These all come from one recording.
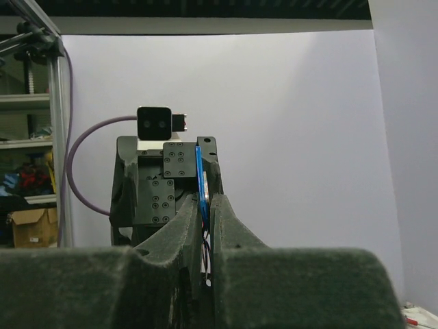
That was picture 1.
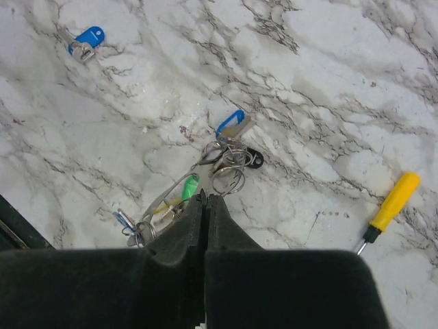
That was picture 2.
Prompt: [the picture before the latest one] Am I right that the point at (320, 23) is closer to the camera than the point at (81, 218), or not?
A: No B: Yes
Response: A: No

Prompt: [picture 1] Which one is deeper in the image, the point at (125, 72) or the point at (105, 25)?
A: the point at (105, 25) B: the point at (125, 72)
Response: A: the point at (105, 25)

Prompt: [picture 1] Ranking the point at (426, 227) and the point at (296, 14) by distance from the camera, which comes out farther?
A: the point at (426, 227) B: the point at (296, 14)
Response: B: the point at (296, 14)

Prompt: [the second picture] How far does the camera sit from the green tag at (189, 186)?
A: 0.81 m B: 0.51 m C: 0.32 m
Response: C: 0.32 m

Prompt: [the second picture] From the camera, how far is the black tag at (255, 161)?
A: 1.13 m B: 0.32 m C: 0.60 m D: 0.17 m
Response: B: 0.32 m

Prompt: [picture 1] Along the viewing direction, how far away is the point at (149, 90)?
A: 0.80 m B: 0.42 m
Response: A: 0.80 m

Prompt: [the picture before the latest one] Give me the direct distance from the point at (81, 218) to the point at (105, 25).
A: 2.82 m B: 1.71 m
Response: A: 2.82 m

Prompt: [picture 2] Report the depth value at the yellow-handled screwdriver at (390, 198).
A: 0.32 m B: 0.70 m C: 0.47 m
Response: A: 0.32 m

